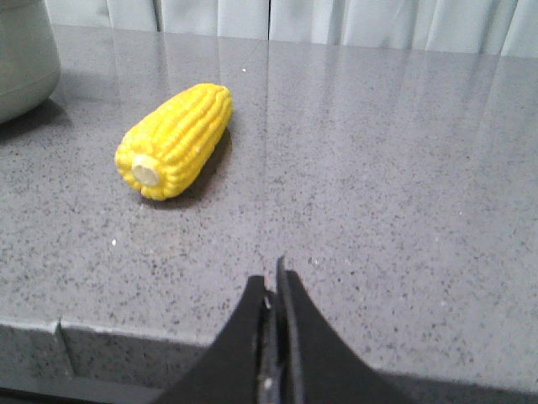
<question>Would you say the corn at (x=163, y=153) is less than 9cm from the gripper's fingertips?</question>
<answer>nope</answer>
